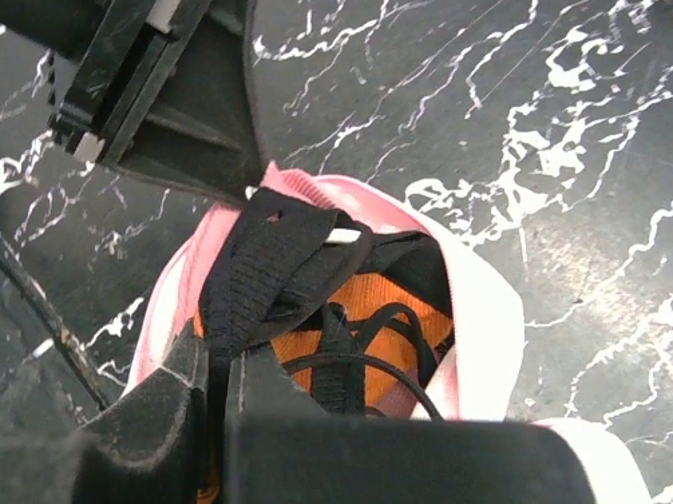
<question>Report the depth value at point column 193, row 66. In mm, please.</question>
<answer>roughly 195 mm</answer>
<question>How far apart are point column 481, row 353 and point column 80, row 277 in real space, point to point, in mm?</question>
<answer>roughly 234 mm</answer>
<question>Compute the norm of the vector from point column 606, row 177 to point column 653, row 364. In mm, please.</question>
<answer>roughly 102 mm</answer>
